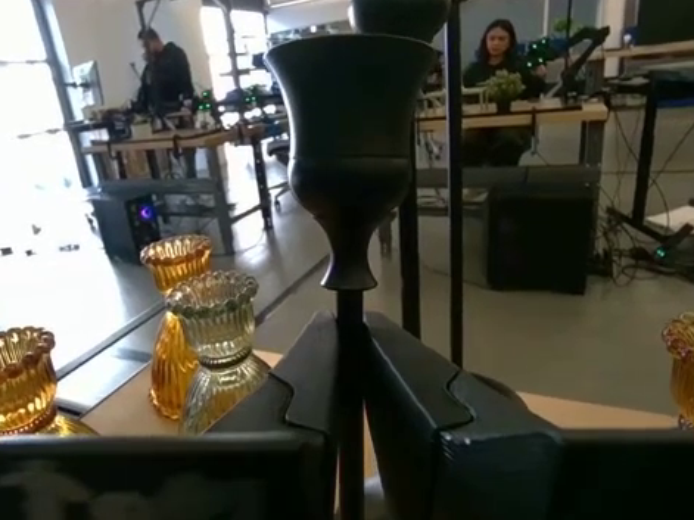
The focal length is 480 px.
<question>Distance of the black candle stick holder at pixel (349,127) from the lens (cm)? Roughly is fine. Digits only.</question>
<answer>9</answer>
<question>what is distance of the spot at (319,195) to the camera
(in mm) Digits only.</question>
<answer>96</answer>
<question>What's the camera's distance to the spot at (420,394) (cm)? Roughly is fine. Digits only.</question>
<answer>7</answer>
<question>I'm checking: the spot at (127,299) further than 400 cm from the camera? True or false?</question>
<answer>false</answer>
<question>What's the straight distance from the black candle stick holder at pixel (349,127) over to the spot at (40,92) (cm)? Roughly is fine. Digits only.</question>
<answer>554</answer>
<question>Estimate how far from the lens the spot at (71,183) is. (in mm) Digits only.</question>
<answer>4780</answer>
